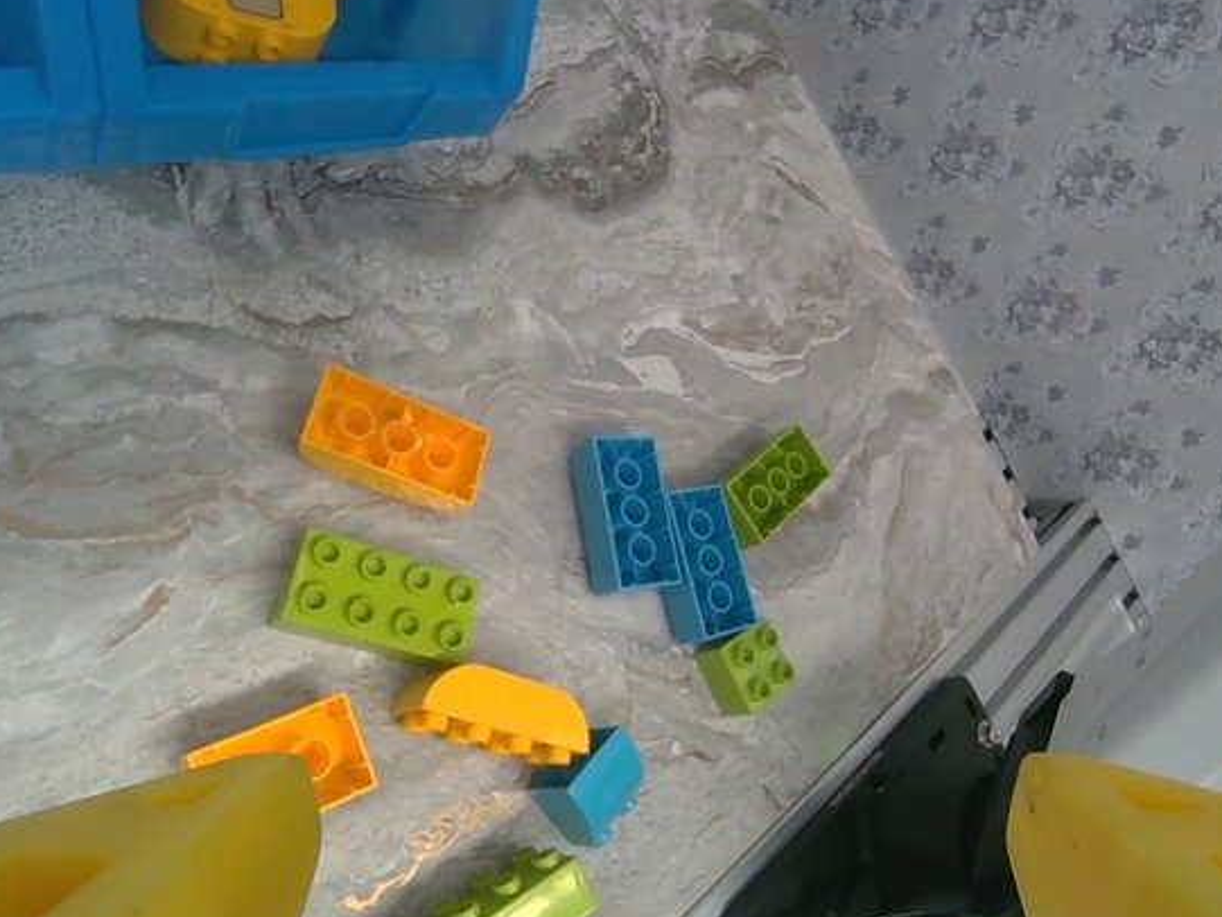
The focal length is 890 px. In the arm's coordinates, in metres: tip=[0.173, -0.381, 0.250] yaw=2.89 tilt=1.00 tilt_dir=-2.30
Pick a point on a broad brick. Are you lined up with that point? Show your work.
Broad brick: at (380, 592)
Spot straight below the gripper: (219, 828)
Error right in the image ≈ 0.034 m
Error up in the image ≈ 0.075 m
Image right, in the arm's axes = (cos(yaw), sin(yaw)) = (cos(2.89), sin(2.89)) = (-0.969, 0.249)
Image up, in the arm's axes = (-sin(yaw), cos(yaw)) = (-0.249, -0.969)
Move = error right · image right + error up · image up = 0.034 · (-0.969, 0.249) + 0.075 · (-0.249, -0.969) = (-0.052, -0.064) m
Goal = tip + move = (0.173, -0.381) + (-0.052, -0.064) = (0.121, -0.445) m
Distance to move = √((-0.052)² + (-0.064)²) = 0.082 m
Lined up (within 0.02 m)? 0.082 ≥ 0.02, so no
